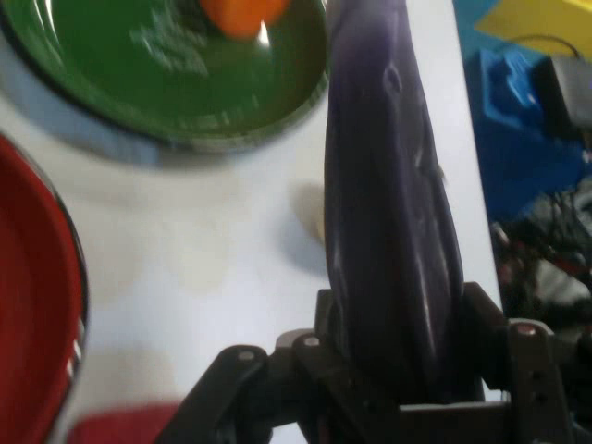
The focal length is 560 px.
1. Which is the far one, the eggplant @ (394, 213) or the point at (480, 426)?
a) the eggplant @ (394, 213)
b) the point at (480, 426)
a) the eggplant @ (394, 213)
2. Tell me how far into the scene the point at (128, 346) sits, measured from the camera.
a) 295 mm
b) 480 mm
a) 295 mm
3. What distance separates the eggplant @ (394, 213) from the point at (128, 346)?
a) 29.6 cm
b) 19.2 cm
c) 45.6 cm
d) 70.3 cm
b) 19.2 cm
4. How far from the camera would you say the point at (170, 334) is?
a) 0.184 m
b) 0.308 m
b) 0.308 m
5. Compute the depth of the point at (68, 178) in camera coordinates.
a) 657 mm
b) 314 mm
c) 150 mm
b) 314 mm
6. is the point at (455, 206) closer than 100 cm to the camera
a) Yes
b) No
a) Yes
